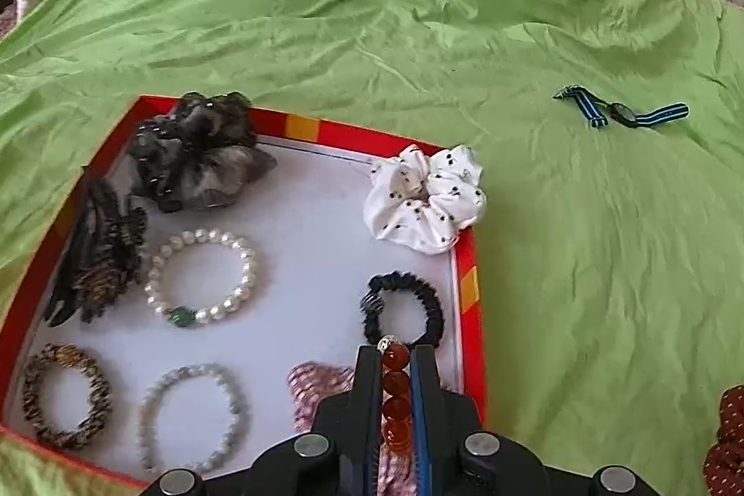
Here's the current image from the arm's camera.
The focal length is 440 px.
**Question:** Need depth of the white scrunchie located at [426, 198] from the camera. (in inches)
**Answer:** 11.3 inches

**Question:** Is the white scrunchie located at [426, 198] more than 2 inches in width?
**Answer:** yes

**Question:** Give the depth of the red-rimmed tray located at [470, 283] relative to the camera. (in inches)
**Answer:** 10.3 inches

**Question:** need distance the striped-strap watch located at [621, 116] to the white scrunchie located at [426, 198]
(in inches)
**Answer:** 15.1 inches

